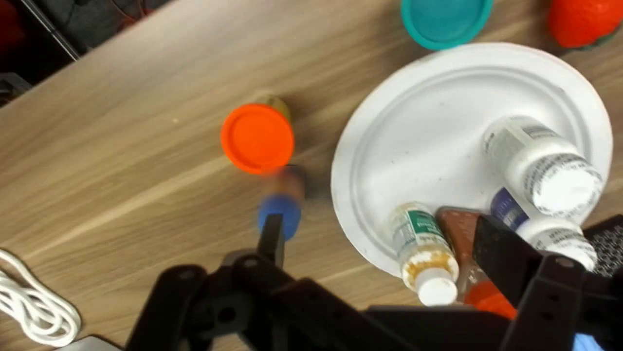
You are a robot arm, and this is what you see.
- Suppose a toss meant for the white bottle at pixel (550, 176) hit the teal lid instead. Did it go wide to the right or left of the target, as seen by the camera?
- left
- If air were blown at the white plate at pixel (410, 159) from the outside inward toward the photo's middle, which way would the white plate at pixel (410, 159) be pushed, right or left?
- left
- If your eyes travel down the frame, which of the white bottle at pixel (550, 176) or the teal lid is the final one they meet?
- the white bottle
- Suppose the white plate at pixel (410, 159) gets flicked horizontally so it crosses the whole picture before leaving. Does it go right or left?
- left
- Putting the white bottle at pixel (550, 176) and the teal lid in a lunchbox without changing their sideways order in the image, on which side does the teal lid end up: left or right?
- left
